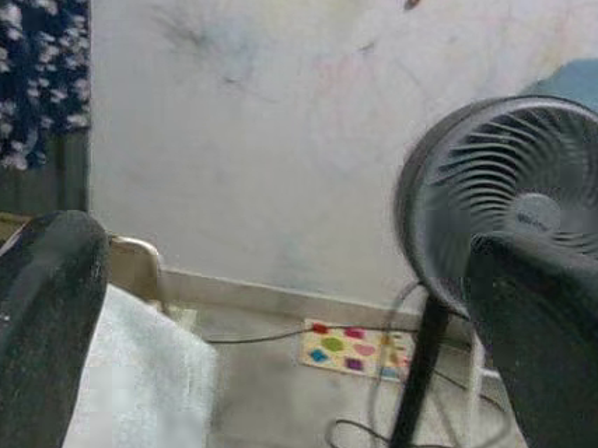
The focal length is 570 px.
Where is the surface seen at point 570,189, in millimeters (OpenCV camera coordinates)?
(293, -37, 640)

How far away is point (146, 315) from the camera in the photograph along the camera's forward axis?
302 millimetres

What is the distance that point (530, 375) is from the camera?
0.085 m

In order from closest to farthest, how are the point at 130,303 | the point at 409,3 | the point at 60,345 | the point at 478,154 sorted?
the point at 60,345 < the point at 130,303 < the point at 478,154 < the point at 409,3

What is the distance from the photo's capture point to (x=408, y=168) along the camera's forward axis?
0.649 metres

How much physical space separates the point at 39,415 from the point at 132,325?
0.232 m

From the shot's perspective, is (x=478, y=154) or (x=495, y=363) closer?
(x=495, y=363)

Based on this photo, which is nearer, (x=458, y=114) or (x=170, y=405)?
(x=170, y=405)

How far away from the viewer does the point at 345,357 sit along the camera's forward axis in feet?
4.697

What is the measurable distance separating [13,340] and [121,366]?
0.197 metres

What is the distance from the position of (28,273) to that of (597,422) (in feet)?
0.235

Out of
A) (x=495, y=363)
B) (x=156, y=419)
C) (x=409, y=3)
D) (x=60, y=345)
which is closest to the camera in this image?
(x=60, y=345)

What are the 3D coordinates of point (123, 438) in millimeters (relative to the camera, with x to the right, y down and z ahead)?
(-69, 85, 221)

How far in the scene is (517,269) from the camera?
90 mm

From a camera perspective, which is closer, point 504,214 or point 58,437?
point 58,437

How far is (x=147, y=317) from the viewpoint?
301mm

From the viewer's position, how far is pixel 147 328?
295 millimetres

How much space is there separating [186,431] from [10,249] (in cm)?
20.2

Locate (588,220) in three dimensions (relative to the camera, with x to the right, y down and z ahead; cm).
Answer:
(31.7, -0.4, 65.0)

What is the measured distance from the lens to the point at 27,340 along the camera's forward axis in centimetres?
6.3

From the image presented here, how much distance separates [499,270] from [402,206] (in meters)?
0.550

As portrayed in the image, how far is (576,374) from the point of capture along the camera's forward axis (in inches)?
2.93
